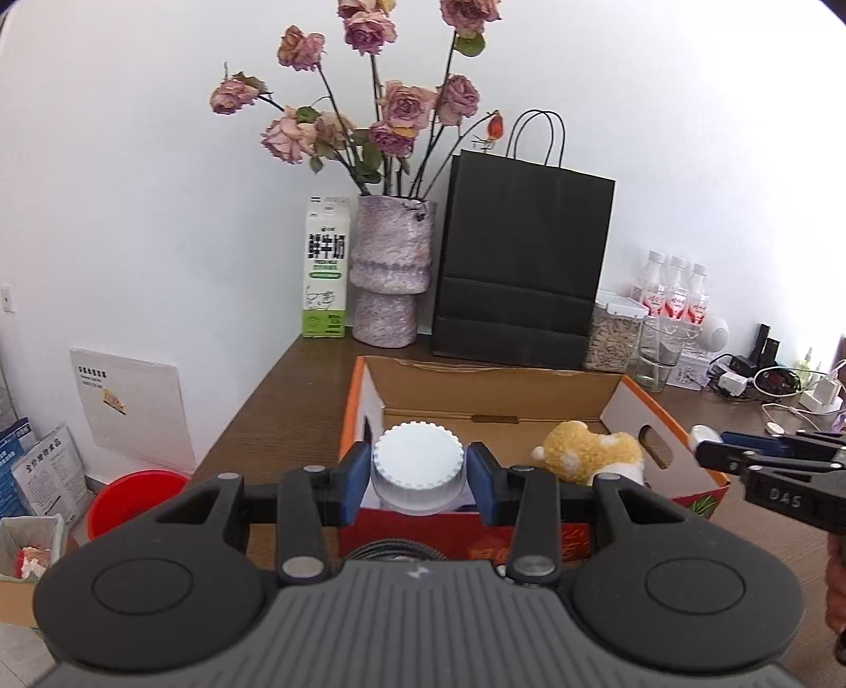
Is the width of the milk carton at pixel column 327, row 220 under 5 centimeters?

nope

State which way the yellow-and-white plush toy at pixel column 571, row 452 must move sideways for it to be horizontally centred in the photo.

left

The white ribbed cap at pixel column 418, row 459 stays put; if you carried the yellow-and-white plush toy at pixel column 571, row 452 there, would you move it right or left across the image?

left

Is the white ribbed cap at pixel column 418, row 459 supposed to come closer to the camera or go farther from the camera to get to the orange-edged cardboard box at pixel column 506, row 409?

farther

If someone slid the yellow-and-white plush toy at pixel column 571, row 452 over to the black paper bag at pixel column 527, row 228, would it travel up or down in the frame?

up

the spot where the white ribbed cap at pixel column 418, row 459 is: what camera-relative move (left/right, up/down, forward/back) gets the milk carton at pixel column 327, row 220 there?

right by 14.5 centimeters, down by 24.6 centimeters and back by 45.1 centimeters

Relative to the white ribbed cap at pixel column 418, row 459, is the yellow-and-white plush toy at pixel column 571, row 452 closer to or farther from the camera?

farther

